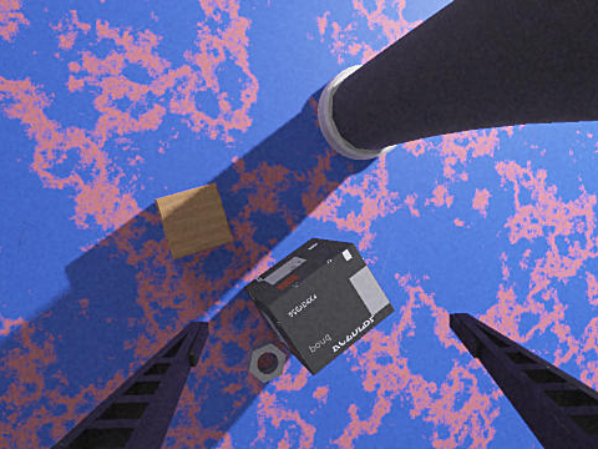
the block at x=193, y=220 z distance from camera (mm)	362
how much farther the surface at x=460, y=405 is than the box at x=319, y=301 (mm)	157
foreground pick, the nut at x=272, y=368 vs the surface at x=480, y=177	nut at x=272, y=368
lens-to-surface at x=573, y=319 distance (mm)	546
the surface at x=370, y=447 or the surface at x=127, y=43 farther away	surface at x=370, y=447
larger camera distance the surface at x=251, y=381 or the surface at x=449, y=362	surface at x=449, y=362
